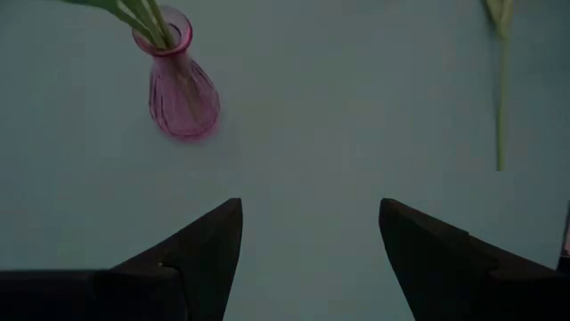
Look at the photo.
the vase at 179,89 z-depth: 22.2 centimeters
gripper tip distance to the thin green stem at 502,100: 43.1 centimeters
the vase at 179,89 lateral displacement relative to the gripper: left by 9.3 centimeters
Wrist camera up/down from the gripper axis toward the vase at 179,89: up
